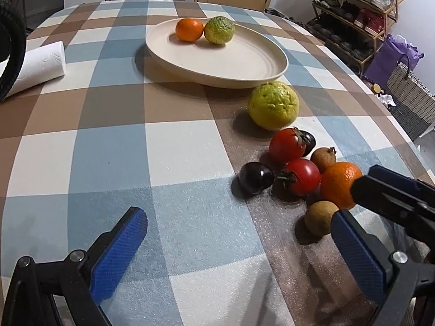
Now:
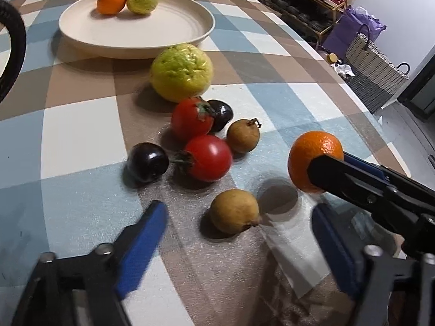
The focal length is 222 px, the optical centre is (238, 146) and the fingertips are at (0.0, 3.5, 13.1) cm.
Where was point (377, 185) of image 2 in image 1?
[409, 201]
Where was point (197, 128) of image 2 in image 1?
[296, 153]
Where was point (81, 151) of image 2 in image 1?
[190, 164]
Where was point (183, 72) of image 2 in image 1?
[281, 106]
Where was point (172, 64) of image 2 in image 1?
[272, 98]
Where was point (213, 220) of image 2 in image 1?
[308, 226]
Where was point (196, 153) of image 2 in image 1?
[297, 172]
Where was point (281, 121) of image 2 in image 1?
[346, 150]
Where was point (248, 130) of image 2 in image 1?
[328, 156]
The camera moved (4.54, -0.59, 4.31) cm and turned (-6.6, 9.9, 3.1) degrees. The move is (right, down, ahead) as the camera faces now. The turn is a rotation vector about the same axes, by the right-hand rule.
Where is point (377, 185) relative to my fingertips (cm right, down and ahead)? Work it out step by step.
Same point in image 1: (409, 201)
Lens distortion: too large to triangulate
Estimated depth ~ 12.1 cm
Right of the camera ~ 9.0 cm
Down from the camera ~ 2.5 cm
Offset = (right, down, depth) - fingertips = (9.0, 2.5, 12.1) - (0.0, 3.5, 13.1) = (9.0, -1.0, -1.0) cm
Is that point where the fingertips would close? no
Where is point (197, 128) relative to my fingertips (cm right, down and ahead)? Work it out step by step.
Same point in image 1: (296, 153)
Lens distortion: small
With the camera's turn undone = (296, 153) rotated by (6.6, -9.9, -3.1) degrees = (256, 125)
Parallax in x = 256 - 197 = 59 px
Pixels from centre = 256 - 238 = 18 px
Depth = (focal length * move right - pixels from centre * move ahead) / parallax = (222 * 4.54 - 18 * 4.31) / 59 = (1007.88 - 77.58) / 59 = 930.3 / 59 = 15.8 cm
Right of the camera = (x - centre x) * depth / focal length = (197 - 238) * 15.8 / 222 = -2.9 cm
Down from the camera = (y - centre y) * depth / focal length = (128 - 146) * 15.8 / 222 = -1.3 cm
Offset = (right, down, depth) - fingertips = (-2.9, -1.3, 15.8) - (0.0, 3.5, 13.1) = (-2.9, -4.8, 2.7) cm
Is that point where the fingertips would close? no
